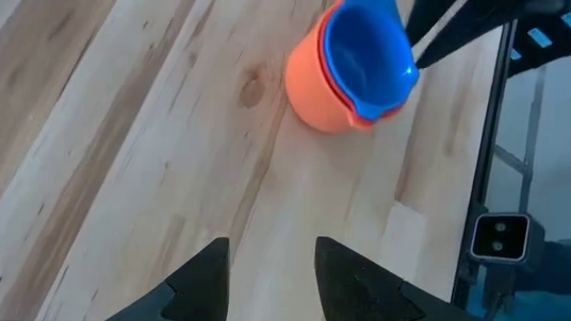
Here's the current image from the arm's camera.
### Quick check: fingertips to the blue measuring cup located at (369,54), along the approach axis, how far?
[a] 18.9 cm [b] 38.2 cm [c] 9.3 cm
[a]

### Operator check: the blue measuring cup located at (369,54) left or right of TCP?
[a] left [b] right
[b]

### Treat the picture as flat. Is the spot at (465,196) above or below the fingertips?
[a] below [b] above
[b]

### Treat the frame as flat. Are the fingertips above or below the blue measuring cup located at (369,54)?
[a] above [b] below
[b]

